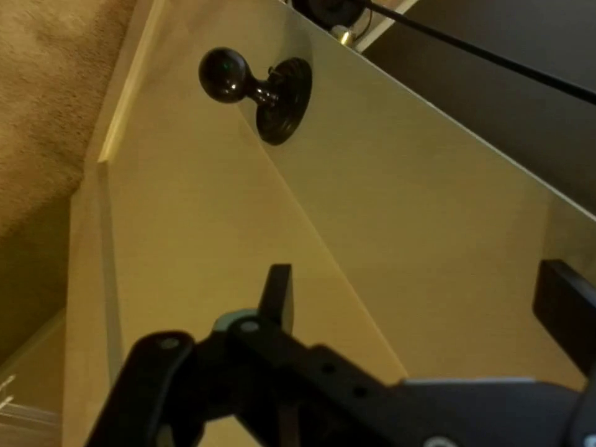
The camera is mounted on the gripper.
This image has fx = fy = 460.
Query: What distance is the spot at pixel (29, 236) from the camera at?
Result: Approximately 54.5 inches.
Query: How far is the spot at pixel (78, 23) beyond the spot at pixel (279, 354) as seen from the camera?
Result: Approximately 39.4 inches.
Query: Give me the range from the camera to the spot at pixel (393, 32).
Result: Approximately 49.9 inches.
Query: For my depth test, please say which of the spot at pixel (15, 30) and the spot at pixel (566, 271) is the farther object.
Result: The spot at pixel (15, 30).
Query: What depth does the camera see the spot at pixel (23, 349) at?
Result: Approximately 63.3 inches.
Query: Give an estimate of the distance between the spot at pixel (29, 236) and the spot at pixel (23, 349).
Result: Approximately 18.5 inches.
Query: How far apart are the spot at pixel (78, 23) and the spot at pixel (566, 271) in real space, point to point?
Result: Approximately 48.3 inches.
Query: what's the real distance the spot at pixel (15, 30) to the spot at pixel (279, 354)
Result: Approximately 49.1 inches.
